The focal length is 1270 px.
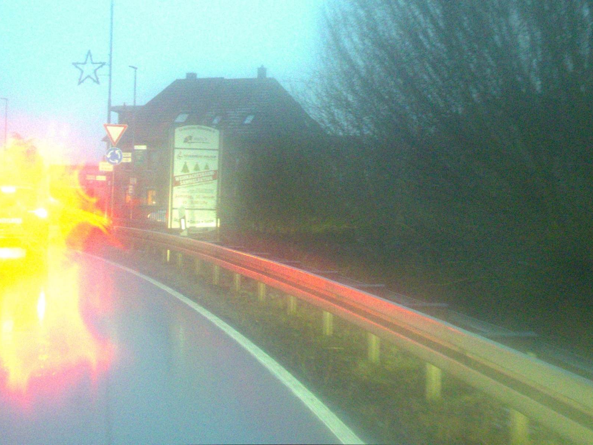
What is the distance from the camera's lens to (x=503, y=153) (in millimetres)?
15102

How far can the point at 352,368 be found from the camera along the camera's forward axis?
11511 mm

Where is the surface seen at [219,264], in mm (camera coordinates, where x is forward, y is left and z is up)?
(22927, 1392, -753)

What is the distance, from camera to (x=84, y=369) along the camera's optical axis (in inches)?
1658

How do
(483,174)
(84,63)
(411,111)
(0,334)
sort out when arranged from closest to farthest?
1. (483,174)
2. (411,111)
3. (0,334)
4. (84,63)

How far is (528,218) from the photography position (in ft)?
49.2

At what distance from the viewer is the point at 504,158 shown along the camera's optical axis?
15606 millimetres

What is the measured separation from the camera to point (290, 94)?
3044 cm

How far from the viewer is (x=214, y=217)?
91.3 ft

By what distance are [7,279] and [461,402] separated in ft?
65.9

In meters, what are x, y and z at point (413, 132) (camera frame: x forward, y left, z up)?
(14.69, -1.35, 1.03)

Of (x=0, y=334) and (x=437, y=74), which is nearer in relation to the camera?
(x=437, y=74)

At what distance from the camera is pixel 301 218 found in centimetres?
2355

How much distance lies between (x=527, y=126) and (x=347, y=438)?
704 cm

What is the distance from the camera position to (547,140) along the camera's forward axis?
1512 centimetres

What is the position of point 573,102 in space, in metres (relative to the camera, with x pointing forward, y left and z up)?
(13.38, -2.91, 1.25)

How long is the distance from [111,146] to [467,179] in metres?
28.2

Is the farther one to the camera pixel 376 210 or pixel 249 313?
pixel 376 210

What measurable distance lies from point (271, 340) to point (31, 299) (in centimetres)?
1593

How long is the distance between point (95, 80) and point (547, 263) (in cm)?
2879

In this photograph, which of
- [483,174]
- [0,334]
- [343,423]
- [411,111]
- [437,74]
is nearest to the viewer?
[343,423]

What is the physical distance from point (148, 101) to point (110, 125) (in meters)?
1.52

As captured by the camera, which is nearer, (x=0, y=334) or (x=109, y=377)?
(x=0, y=334)
